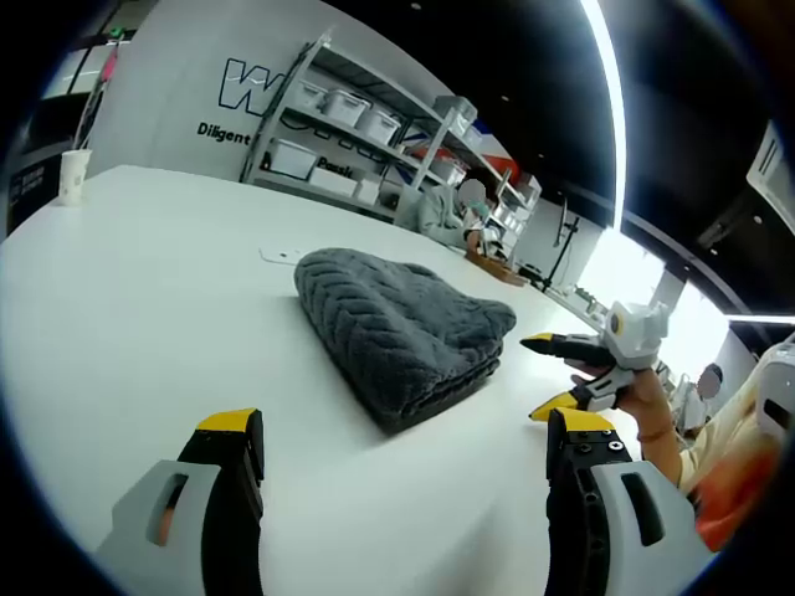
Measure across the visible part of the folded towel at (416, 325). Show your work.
Physical size ≈ 16.9 cm
Edges: (372, 255), (463, 400)
Size in the image = √((463 − 372)² + (400 − 255)²) = 171 px
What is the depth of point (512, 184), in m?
4.74
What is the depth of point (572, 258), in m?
5.05
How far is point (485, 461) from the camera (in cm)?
16.6
